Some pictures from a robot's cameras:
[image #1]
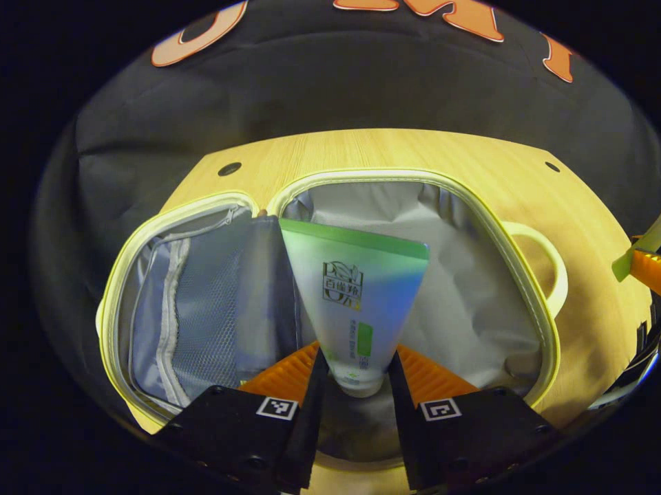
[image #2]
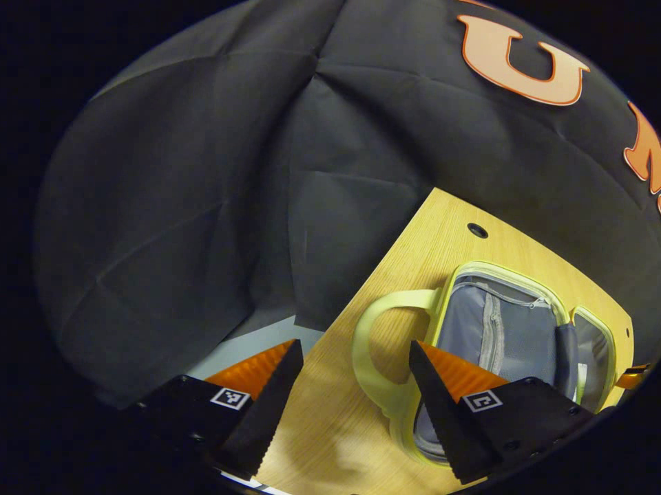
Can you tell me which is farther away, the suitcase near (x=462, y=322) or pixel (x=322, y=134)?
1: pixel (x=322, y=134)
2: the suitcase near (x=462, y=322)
1
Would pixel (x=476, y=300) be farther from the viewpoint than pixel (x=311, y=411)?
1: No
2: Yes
2
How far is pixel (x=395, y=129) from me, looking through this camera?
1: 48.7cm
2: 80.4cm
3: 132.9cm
1
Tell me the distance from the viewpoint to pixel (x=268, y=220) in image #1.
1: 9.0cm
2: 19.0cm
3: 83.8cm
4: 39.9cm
2
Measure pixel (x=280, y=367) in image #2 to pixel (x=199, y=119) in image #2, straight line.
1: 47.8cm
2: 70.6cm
1
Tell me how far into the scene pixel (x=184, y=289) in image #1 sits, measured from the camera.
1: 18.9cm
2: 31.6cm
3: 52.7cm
1
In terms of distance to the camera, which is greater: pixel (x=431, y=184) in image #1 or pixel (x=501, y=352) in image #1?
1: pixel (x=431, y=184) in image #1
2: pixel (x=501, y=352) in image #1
1
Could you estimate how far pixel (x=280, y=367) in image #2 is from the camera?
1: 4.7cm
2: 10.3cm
2
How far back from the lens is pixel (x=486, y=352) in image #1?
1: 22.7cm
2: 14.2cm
2
